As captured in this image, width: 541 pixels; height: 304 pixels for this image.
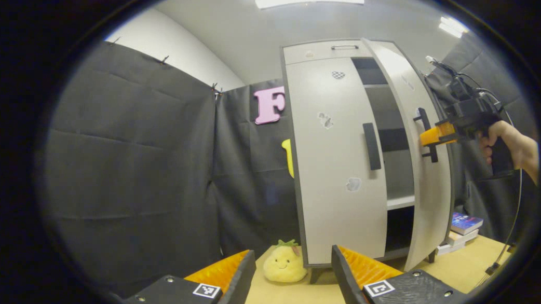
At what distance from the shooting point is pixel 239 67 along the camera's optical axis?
8.795 feet

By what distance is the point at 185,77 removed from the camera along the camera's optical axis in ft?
3.59

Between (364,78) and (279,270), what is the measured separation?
3.157 ft

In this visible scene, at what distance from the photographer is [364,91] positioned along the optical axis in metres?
0.48

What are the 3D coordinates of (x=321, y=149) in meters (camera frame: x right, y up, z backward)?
(0.160, 0.010, -0.505)

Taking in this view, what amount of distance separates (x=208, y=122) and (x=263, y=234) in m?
1.07

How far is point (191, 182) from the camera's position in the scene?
0.98m

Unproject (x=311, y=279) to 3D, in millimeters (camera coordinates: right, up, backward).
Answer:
(157, -611, -491)

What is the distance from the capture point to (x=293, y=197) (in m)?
1.03

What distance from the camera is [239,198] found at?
112.6 cm

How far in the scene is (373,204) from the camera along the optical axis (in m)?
0.41

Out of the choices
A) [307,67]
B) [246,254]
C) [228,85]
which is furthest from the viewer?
[228,85]

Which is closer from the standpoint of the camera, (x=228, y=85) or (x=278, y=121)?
(x=278, y=121)

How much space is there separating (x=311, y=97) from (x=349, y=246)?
598mm

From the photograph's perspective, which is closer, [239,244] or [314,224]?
[314,224]

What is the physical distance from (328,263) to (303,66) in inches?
33.75

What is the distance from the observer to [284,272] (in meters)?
0.51

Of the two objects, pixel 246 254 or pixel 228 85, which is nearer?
pixel 246 254

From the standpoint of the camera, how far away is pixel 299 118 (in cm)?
55.1

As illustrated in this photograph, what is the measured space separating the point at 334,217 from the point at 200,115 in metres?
1.20

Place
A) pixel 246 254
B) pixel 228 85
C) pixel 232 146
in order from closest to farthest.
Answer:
pixel 246 254 → pixel 232 146 → pixel 228 85

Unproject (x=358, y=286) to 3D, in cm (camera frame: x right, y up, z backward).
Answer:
(5.0, -9.1, -5.7)

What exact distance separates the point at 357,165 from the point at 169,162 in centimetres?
97.6
